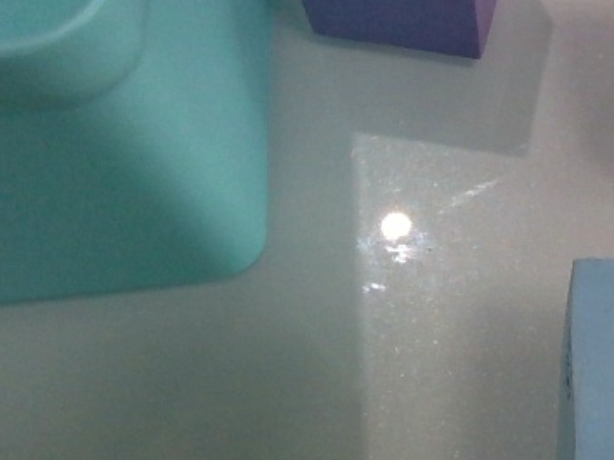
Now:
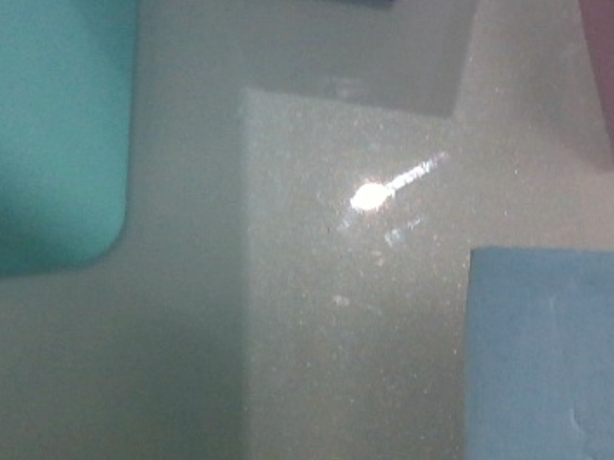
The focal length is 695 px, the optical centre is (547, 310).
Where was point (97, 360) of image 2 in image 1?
[244, 355]
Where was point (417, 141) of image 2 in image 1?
[498, 177]
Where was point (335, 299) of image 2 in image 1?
[437, 307]
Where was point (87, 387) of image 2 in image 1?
[236, 377]
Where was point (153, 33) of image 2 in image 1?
[279, 88]
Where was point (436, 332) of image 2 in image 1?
[519, 334]
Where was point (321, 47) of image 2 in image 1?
[417, 99]
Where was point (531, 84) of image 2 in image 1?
[593, 130]
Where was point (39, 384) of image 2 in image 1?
[197, 374]
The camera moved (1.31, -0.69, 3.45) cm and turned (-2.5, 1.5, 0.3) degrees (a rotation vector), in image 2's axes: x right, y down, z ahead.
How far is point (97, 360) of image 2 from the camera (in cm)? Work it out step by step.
Same point in image 1: (244, 355)
Lens distortion: small
Without the rotation = (244, 355) rotated by (2.5, -1.5, -0.3) degrees = (223, 327)
Parallax in x = 223 - 97 = 126 px
Pixels from centre = 223 - 547 = -324 px
Depth = (focal length * move right - pixels from centre * move ahead) / parallax = (695 * 1.31 - (-324) * 3.45) / 126 = (910.45 - (-1117.8)) / 126 = 2028.25 / 126 = 16.1 cm
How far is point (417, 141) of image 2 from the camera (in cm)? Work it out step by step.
Same point in image 1: (498, 177)
Lens distortion: small
Without the rotation = (498, 177) rotated by (2.5, -1.5, -0.3) degrees = (478, 145)
Parallax in x = 478 - 417 = 61 px
Pixels from centre = 478 - 547 = -69 px
Depth = (focal length * move right - pixels from centre * move ahead) / parallax = (695 * 1.31 - (-69) * 3.45) / 61 = (910.45 - (-238.05)) / 61 = 1148.5 / 61 = 18.8 cm
